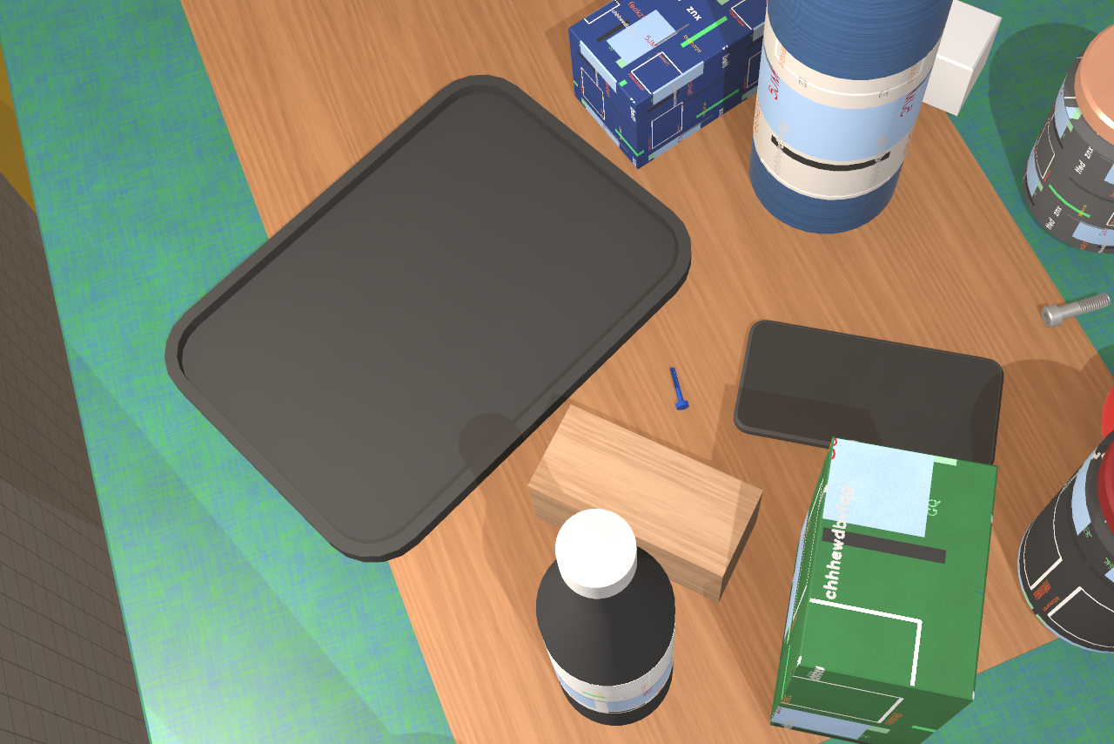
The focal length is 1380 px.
(1) I'm trying to tell which is farther from the camera, the block at (650, 497) or the box at (886, 596).
[1] the block
[2] the box
Solution: 1
(2) I need the actual distance from the bottle at (607, 619) to the block at (650, 497), not the on-screen one.
[1] 4.7 cm
[2] 8.6 cm
[3] 15.6 cm
Solution: 3
(3) I need to know: is the bottle at (607, 619) over 30 cm from the camera?
[1] No
[2] Yes
Solution: 2
(4) Does the gap between the lens and the spot at pixel (788, 617) exceed 100 cm?
[1] No
[2] Yes
Solution: 1
